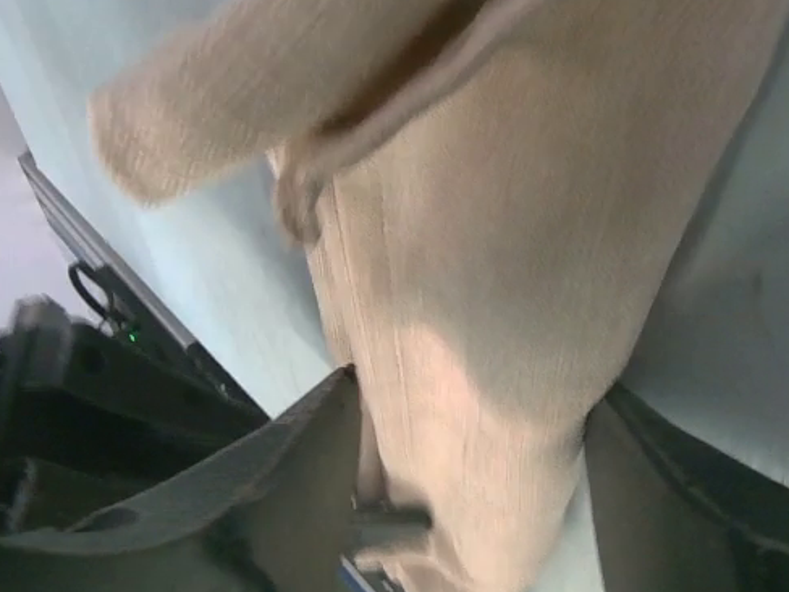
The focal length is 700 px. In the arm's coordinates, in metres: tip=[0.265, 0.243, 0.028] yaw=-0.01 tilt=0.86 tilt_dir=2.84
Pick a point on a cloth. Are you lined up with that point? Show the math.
Cloth: at (485, 71)
Spot straight below the gripper: (472, 378)
Gap right in the picture: about 0.006 m
Gap up in the picture: about 0.069 m
Picture right, in the arm's axes = (cos(yaw), sin(yaw)) = (cos(-0.01), sin(-0.01)) = (1.000, -0.010)
Picture up, in the arm's axes = (-sin(yaw), cos(yaw)) = (0.010, 1.000)
Move = gap right * picture right + gap up * picture up = 0.006 * (1.000, -0.010) + 0.069 * (0.010, 1.000) = (0.007, 0.069) m
Goal = tip + move = (0.265, 0.243) + (0.007, 0.069) = (0.272, 0.312) m
Length of the move = sqrt(0.007^2 + 0.069^2) = 0.069 m
Lined up (within 0.02 m)? 0.069 >= 0.02, so no
